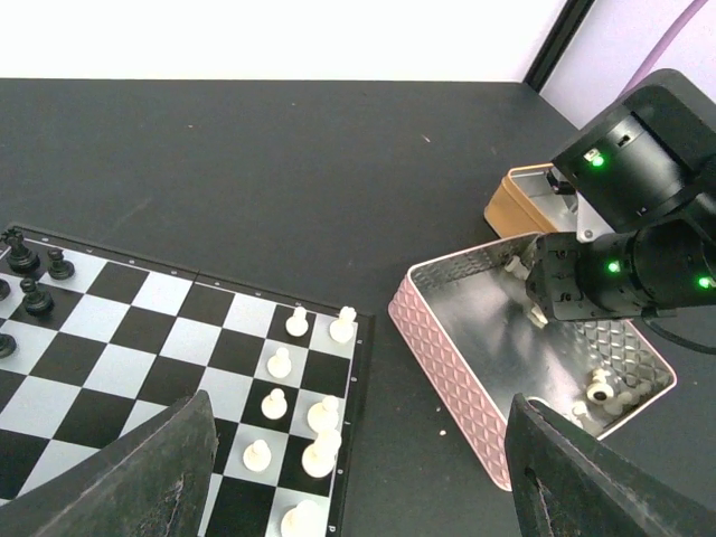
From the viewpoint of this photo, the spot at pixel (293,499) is 0.251 meters away.
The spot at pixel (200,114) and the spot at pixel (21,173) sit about 0.185 meters from each other.
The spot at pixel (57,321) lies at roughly 0.283 meters from the camera.
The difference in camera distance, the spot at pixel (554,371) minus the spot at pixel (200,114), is -0.111 meters.
